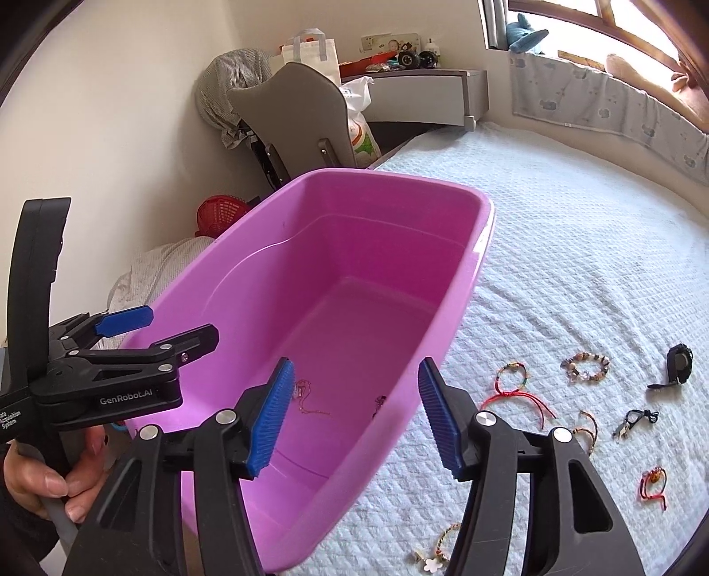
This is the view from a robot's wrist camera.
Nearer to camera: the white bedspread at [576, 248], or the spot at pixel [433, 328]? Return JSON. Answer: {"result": "spot at pixel [433, 328]"}
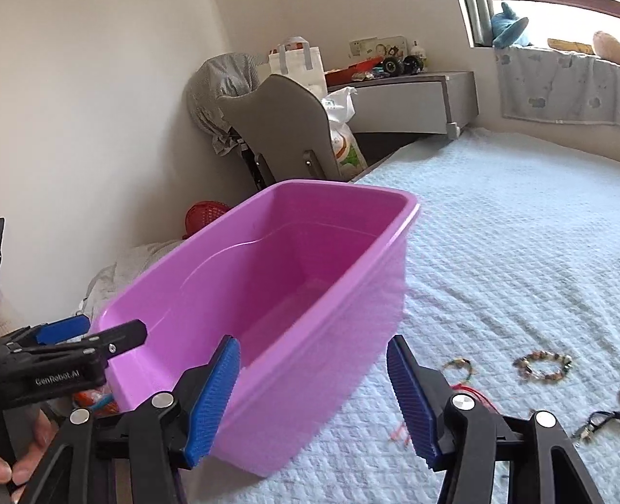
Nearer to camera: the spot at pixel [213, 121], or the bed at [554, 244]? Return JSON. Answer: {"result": "bed at [554, 244]"}
